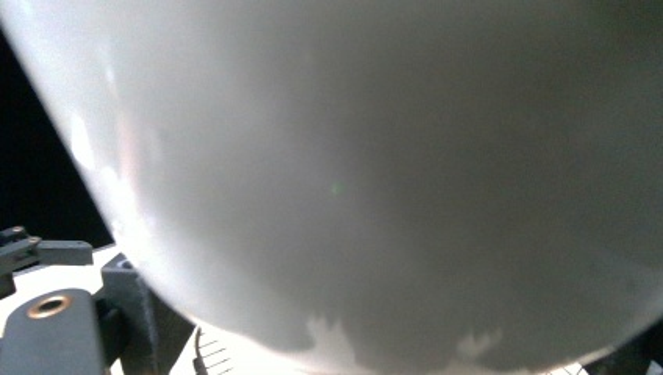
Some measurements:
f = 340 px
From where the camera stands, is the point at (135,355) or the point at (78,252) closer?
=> the point at (135,355)
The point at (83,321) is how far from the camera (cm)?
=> 6.0 centimetres
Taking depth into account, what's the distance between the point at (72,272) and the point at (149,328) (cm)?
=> 45.6 centimetres
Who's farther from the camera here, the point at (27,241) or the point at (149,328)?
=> the point at (27,241)
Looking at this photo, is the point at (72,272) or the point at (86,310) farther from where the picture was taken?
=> the point at (72,272)
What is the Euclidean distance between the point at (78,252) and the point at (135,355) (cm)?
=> 31.0 centimetres
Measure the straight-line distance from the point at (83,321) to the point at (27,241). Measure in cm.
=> 33.0 centimetres
